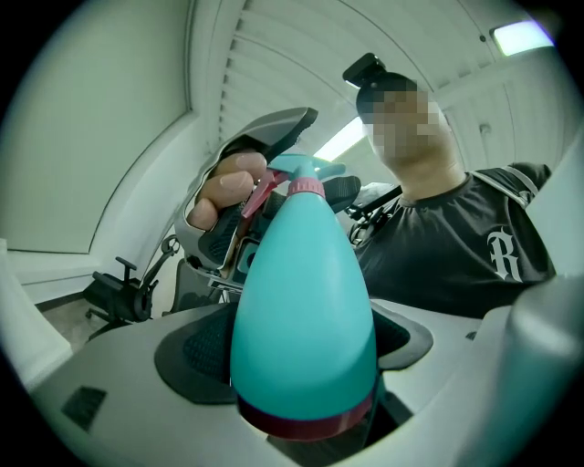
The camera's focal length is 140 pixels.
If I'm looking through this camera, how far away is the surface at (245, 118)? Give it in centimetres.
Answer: about 157.7 cm
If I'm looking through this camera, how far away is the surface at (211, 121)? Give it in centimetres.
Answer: about 156.1 cm
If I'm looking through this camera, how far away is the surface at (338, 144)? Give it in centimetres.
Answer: about 117.8 cm
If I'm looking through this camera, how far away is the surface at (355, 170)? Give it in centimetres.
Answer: about 167.6 cm
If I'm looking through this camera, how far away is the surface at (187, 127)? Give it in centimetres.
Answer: about 125.5 cm
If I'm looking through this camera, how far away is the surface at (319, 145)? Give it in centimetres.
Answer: about 164.2 cm
